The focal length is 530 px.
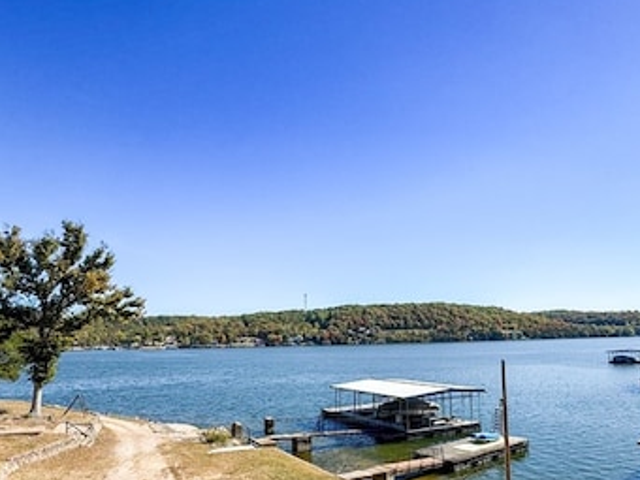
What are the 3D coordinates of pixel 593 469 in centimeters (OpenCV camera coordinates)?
(1380, 1159, 2470)

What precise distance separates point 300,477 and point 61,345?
51.3 ft

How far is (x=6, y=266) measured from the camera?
28411 mm

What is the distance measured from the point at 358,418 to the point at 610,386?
122ft

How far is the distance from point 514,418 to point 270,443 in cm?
2070

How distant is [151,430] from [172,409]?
56.3 ft

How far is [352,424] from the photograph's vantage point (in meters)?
38.5

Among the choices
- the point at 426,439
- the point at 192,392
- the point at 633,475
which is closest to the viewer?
the point at 633,475

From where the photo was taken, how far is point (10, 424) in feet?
88.1

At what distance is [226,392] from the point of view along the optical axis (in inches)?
2336

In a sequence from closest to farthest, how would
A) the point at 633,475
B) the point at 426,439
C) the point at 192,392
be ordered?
the point at 633,475 < the point at 426,439 < the point at 192,392

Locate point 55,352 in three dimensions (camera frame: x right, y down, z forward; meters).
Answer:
(-13.90, 6.19, 28.96)

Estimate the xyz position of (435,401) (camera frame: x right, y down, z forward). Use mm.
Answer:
(11758, 16388, 50958)

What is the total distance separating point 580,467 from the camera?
25.2 meters

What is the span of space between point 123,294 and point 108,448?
8.57 meters

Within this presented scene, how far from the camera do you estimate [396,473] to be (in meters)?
24.6

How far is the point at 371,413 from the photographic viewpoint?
38.9 metres

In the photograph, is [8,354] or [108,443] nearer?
[108,443]

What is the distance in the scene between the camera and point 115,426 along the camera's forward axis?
32071 mm

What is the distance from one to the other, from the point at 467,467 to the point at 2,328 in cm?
2778

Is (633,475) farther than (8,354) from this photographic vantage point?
No

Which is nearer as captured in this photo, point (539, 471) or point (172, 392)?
point (539, 471)

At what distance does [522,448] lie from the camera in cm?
2989
